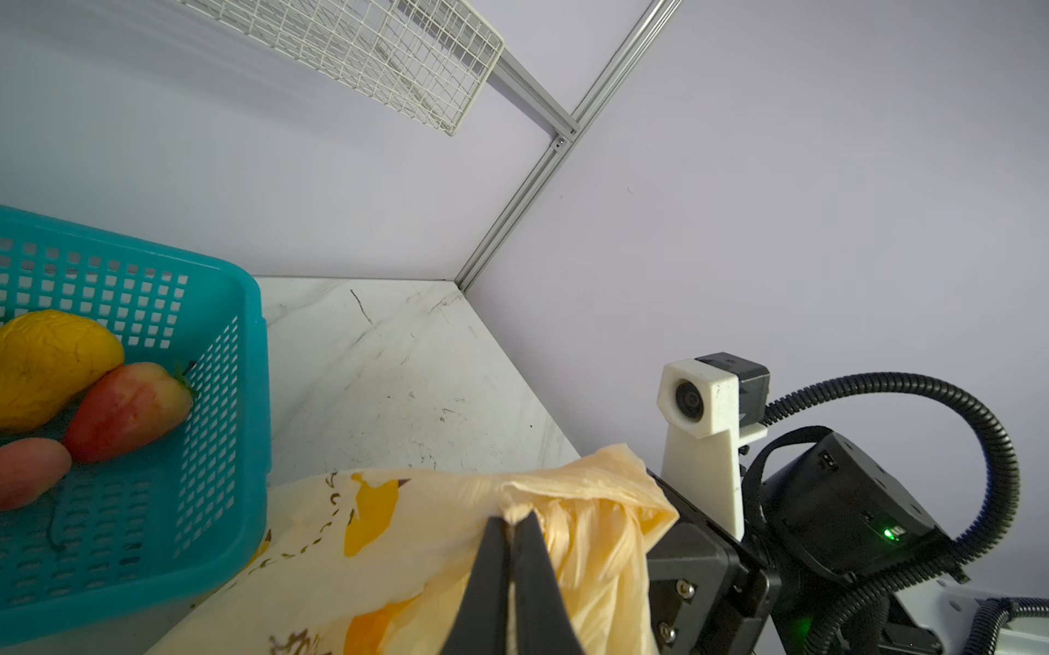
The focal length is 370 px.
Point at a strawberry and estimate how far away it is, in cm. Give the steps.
Pixel: (136, 405)
Edge pixels: (104, 377), (143, 445)
Size in the image = sqrt((143 - 104)^2 + (445 - 377)^2) = 78 px
True size: about 5.7 cm
Distance = focal length * true size / size in the image = 370 * 5.7 / 78 = 27.0 cm
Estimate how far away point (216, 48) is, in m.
0.33
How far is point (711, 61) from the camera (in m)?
0.61
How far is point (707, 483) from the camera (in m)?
0.20
